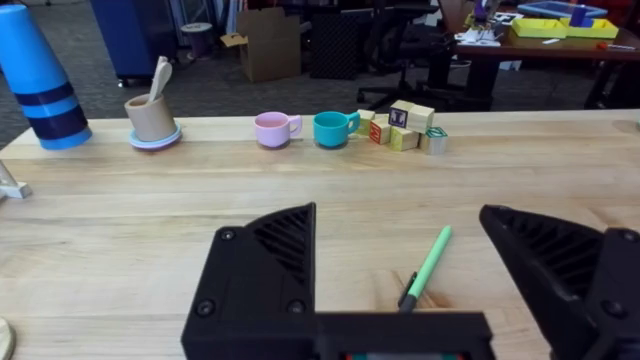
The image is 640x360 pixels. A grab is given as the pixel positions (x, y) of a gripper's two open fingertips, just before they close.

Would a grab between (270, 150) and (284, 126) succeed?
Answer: Yes

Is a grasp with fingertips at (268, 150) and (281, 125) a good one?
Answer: Yes

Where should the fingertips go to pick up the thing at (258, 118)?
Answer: [[252, 133], [304, 137]]

